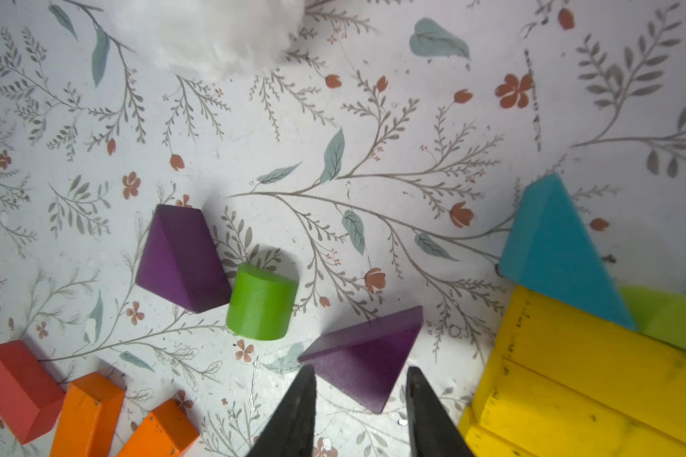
Would you say the teal triangle at x=554, y=245 is left or right of the gripper?
Answer:
right
How far does the TCP still need to travel forward to reach the level of the teal triangle at x=554, y=245? In cm, please.
Answer:
2.3 centimeters
